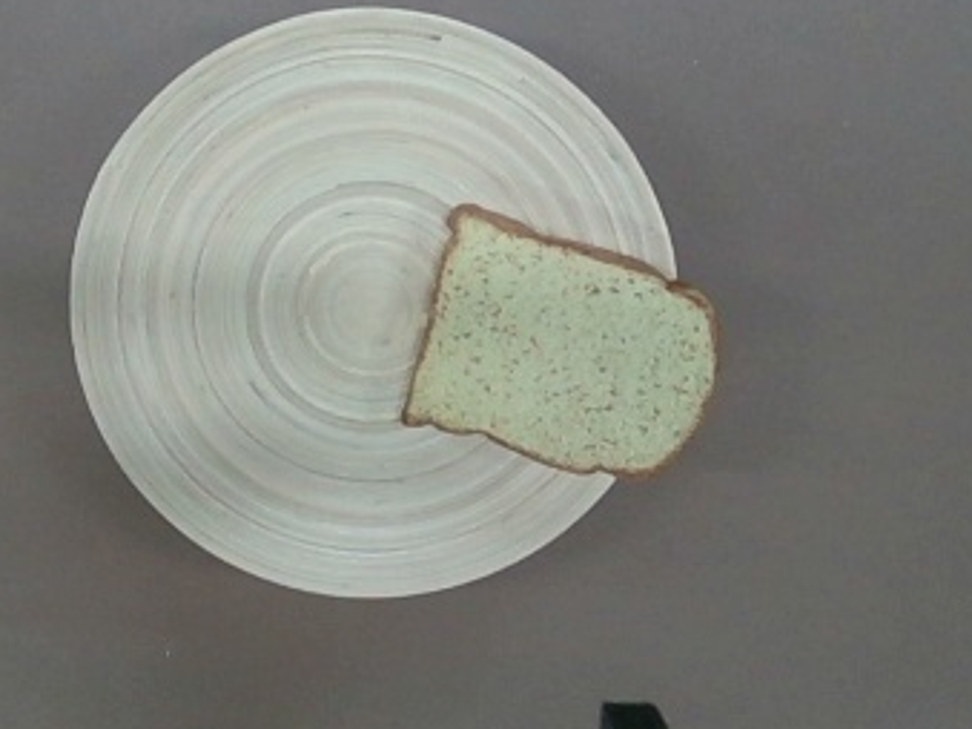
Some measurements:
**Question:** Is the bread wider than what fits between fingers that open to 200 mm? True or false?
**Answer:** False

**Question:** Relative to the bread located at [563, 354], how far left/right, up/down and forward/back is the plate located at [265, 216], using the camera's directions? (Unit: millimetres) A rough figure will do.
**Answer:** Left by 147 mm, up by 69 mm, forward by 19 mm

